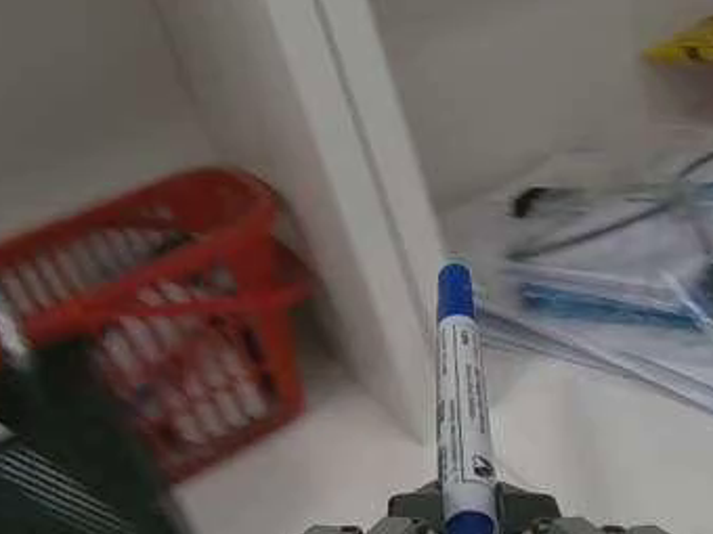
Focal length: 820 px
How far are the dark holder at column 84, row 518 and point column 676, row 357 from each other? In millimeters, please.
Answer:
252 millimeters
How far are point column 141, row 375 and point column 309, row 11 from each other? In millimeters, please.
Answer:
186 millimeters
How far are point column 24, row 19 and point column 550, row 413 from each other? In millimeters, please.
Answer:
371 millimeters
How far are point column 112, row 166 and point column 15, row 275 from each other? In millimeters, please.
Answer:
89 millimeters
Estimate the camera's range to the dark holder at column 84, row 518. In millimeters, please.
Answer:
300 millimeters
